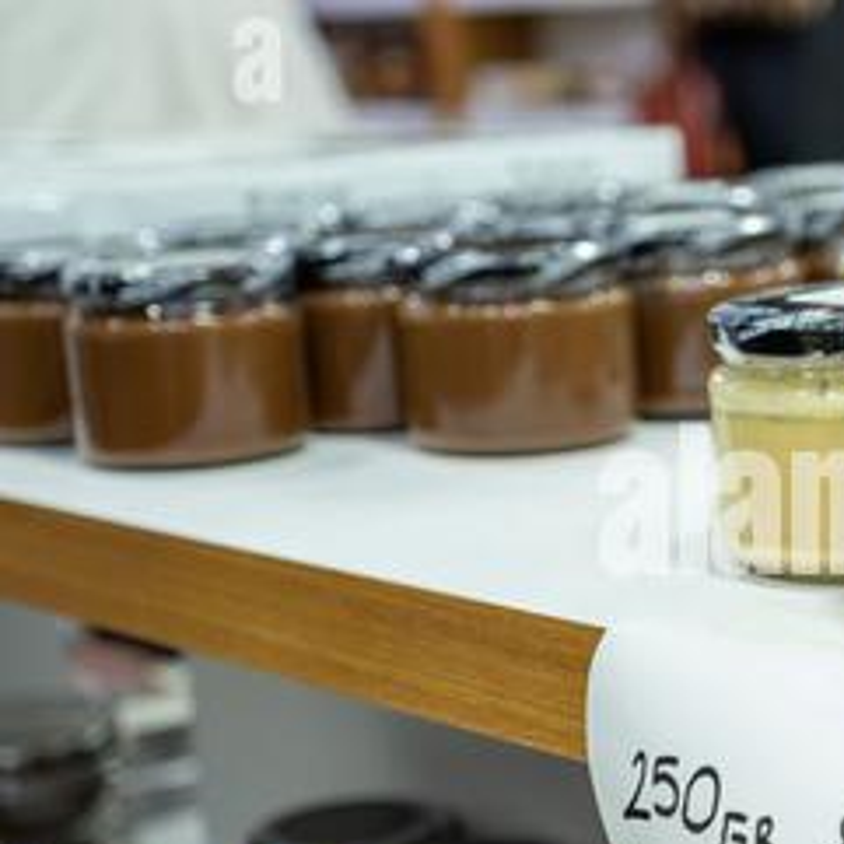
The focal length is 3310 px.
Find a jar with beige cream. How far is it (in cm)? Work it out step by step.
Pixel: (807, 422)
Opposite edges: (779, 572), (831, 285)
Size in the image = √((831 − 779)² + (572 − 285)²) = 292 px
Real size ≈ 7.4 cm
Distance from the camera = focal length × real size ÷ size in the image = 3310 × 7.4 ÷ 292 = 83.9 cm
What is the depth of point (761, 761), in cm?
74.8
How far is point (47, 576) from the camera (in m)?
0.992
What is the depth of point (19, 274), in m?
1.085
